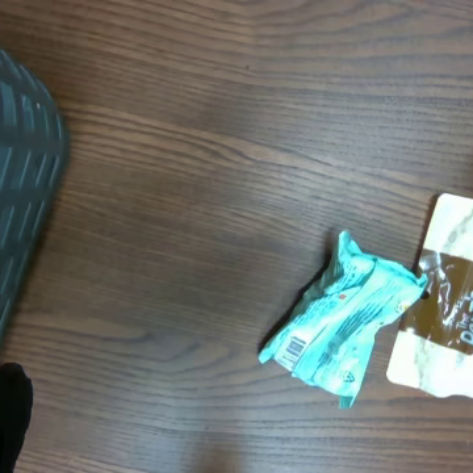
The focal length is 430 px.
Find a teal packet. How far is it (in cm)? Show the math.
Pixel: (365, 291)
Endpoints: (304, 381), (382, 258)
Apparent size = √((382 − 304)² + (381 − 258)²) = 146 px
True size ≈ 11.2 cm
Depth = focal length × true size ÷ apparent size = 430 × 11.2 ÷ 146 = 33.0 cm
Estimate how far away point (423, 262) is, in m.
0.334
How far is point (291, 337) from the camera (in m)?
0.323
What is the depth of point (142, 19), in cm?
31.3
